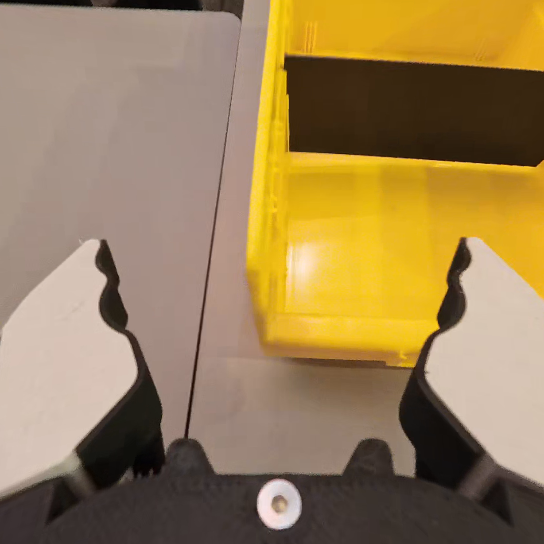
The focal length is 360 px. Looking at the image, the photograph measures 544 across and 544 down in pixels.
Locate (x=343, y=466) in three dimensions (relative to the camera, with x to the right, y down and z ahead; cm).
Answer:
(3.7, 9.8, 18.6)

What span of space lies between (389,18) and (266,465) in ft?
1.119

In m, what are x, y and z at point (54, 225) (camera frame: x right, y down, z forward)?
(-0.187, -0.041, 0.311)

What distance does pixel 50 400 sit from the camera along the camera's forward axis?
6.9cm

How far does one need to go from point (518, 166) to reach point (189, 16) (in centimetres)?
41.3

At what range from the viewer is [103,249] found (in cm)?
11.1

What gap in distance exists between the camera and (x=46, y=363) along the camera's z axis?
76mm

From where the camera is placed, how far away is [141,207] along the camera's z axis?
318 mm

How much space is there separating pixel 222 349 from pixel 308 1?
279 millimetres

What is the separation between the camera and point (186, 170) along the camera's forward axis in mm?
336

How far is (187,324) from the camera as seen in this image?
27.6 centimetres

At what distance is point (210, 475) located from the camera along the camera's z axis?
5.4 centimetres

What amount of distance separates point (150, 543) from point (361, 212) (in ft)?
0.740

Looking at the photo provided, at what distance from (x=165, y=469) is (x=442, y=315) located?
8.1cm

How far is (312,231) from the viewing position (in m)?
0.239

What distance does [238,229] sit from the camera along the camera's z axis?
0.244m

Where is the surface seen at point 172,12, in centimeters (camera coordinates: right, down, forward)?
(-12.4, -32.7, 43.7)
